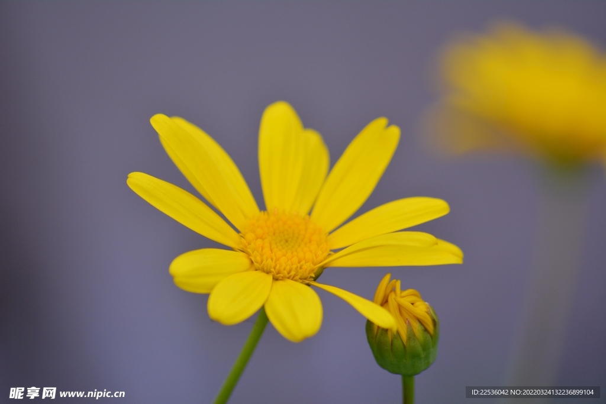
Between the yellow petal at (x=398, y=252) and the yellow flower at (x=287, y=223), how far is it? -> around 2.2 cm
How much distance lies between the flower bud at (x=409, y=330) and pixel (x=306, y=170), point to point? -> around 3.4 cm
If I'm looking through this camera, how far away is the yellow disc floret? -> around 12.2 cm
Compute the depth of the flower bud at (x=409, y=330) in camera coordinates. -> around 11.1 cm
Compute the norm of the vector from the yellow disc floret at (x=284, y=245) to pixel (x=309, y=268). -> around 0.6 cm
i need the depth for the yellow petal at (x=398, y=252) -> around 11.3 cm
